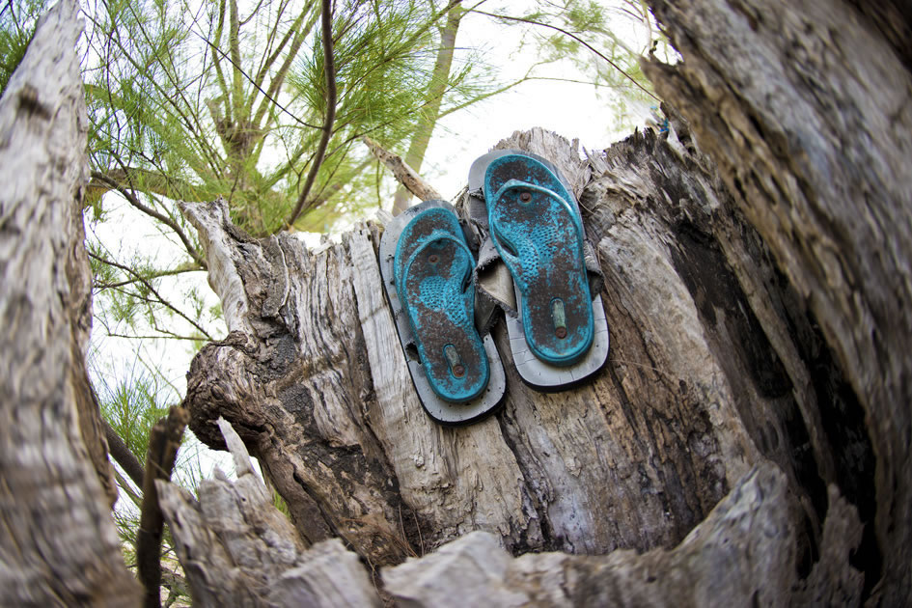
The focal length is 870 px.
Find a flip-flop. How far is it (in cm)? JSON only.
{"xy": [542, 268], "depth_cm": 98.2}
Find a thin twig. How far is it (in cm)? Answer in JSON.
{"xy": [579, 41], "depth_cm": 144.9}
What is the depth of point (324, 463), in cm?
96.9
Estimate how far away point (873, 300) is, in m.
0.669
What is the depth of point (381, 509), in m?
0.951
